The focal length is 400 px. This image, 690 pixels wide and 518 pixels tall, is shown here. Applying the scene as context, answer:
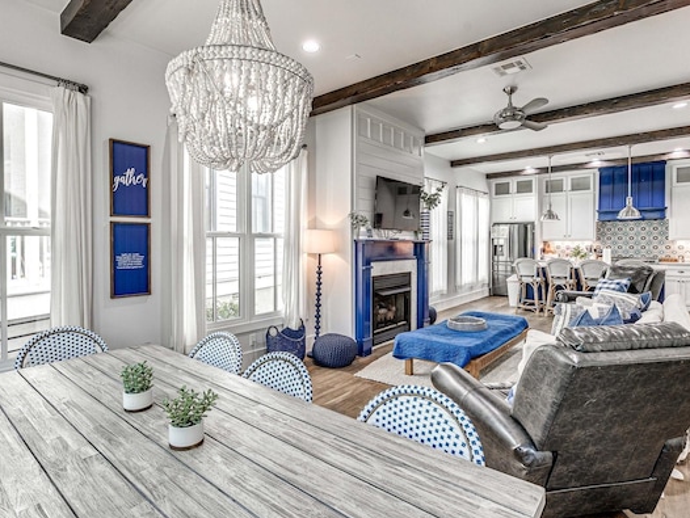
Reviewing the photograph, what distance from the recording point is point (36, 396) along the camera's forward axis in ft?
5.49

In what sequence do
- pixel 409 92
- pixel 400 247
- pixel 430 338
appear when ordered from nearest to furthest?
pixel 430 338
pixel 409 92
pixel 400 247

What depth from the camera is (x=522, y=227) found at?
31.0 ft

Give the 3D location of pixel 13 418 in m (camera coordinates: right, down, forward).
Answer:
(-1.25, 0.60, 1.46)

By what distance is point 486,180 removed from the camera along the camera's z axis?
391 inches

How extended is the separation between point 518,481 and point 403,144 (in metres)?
5.04

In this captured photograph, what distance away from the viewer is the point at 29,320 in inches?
108

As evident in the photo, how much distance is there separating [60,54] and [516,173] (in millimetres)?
8987

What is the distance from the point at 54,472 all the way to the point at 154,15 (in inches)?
118

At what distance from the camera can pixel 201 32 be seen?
10.1 feet

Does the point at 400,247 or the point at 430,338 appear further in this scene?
the point at 400,247

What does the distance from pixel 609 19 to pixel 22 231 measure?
14.0ft

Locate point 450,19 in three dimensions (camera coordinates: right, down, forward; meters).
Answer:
(0.77, -1.77, 2.99)

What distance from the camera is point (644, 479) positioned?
193cm

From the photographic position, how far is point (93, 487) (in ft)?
3.54

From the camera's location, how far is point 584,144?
6916 millimetres

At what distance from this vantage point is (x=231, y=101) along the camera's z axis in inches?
58.8

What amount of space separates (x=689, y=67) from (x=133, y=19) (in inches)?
196

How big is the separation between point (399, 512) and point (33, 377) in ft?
6.19

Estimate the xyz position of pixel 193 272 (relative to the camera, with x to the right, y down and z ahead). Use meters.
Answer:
(-1.34, 0.11, 3.49)

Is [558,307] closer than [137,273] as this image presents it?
No

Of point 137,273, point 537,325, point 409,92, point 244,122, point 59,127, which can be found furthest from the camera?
point 537,325

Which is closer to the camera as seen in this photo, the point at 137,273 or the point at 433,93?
the point at 137,273
